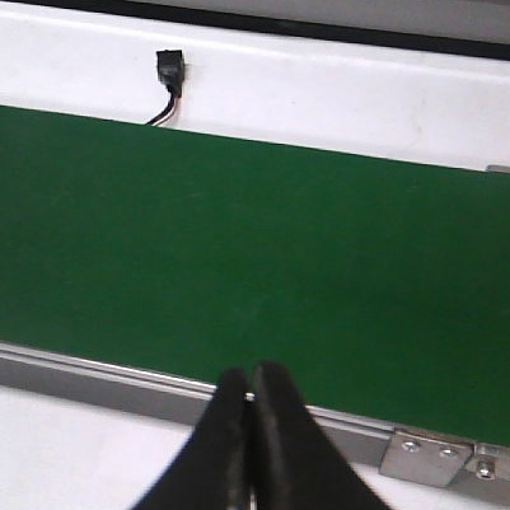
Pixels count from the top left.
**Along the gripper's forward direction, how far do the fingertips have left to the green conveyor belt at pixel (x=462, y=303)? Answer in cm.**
The green conveyor belt at pixel (x=462, y=303): 17.1 cm.

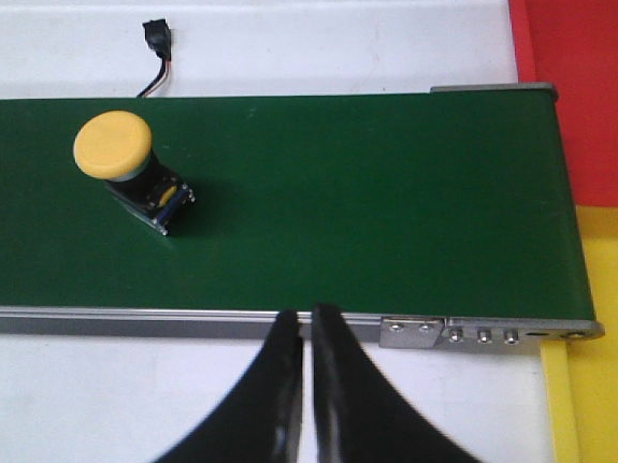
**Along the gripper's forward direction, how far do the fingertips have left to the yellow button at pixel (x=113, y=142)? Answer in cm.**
The yellow button at pixel (x=113, y=142): 14.5 cm.

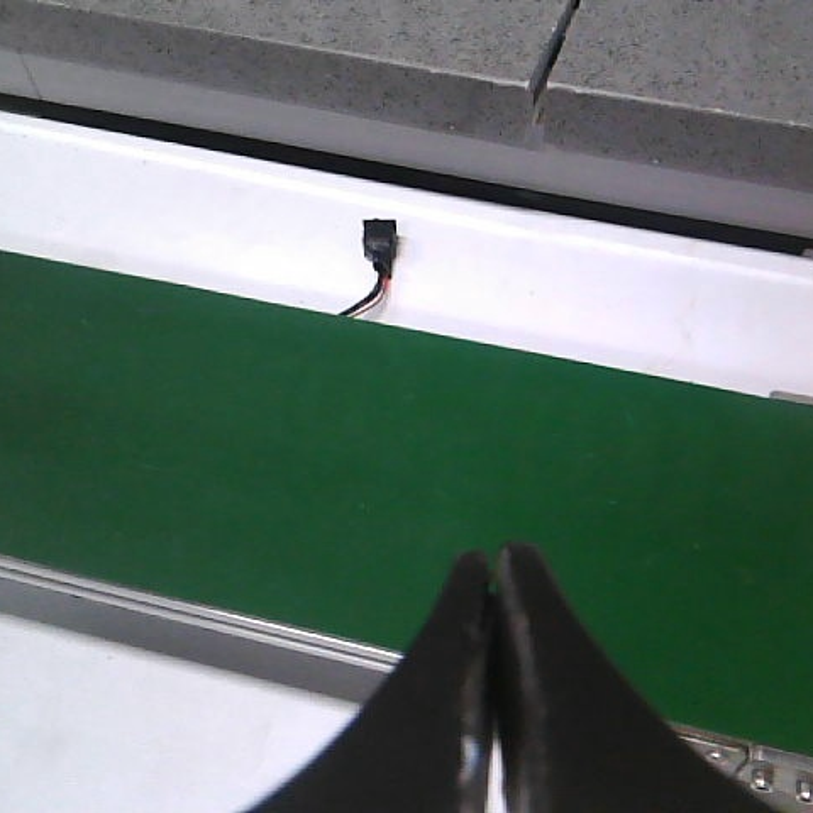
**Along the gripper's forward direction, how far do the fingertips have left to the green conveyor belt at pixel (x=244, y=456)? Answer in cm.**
The green conveyor belt at pixel (x=244, y=456): 21.5 cm.

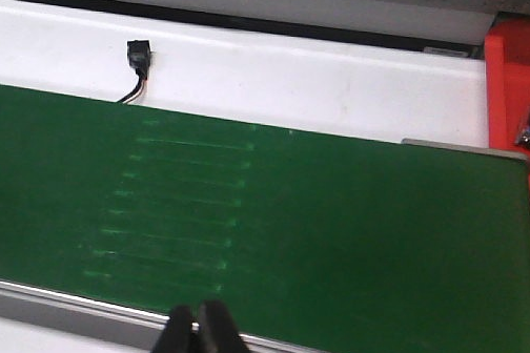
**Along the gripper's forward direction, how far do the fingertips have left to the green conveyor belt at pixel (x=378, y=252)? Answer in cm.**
The green conveyor belt at pixel (x=378, y=252): 17.1 cm.

